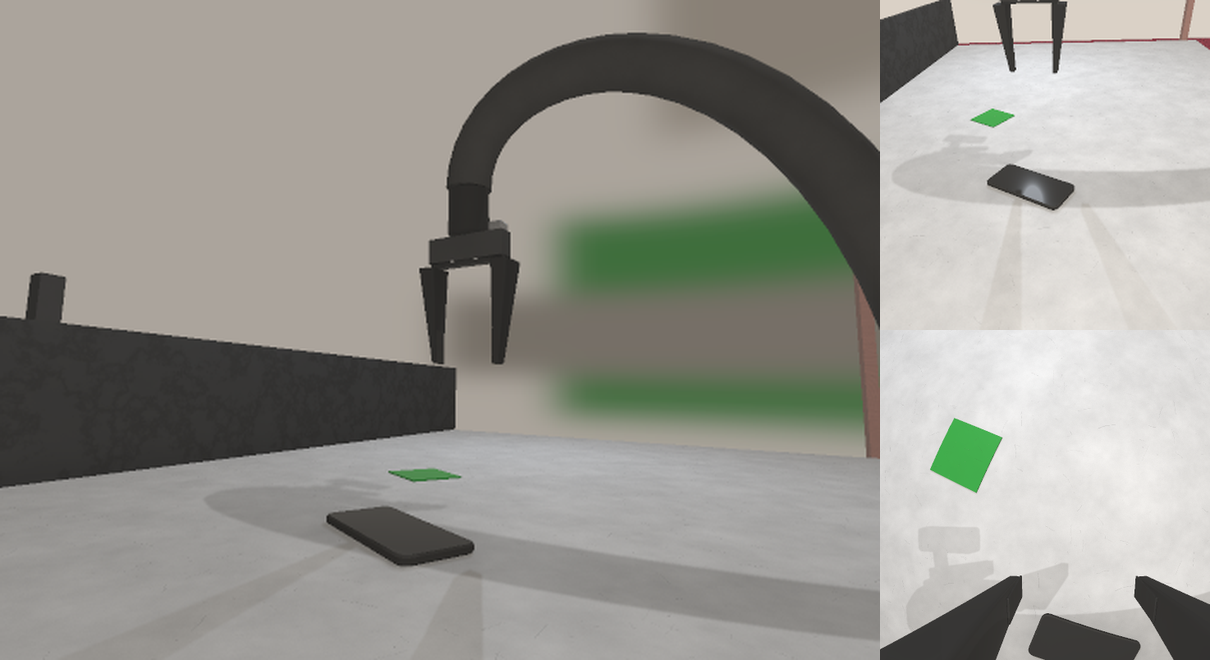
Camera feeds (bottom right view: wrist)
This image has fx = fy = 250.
Depth-wise, along the approach, the tile lies in front of the fingers by 7 inches.
Lining the jaws up with the phone requires a translation of 1 inch to the right and 6 inches down.
To be level with the phone, the gripper must still advance 6 inches.
The lateral and vertical move bringing the gripper in line with the tile is 6 inches to the left and 5 inches up.
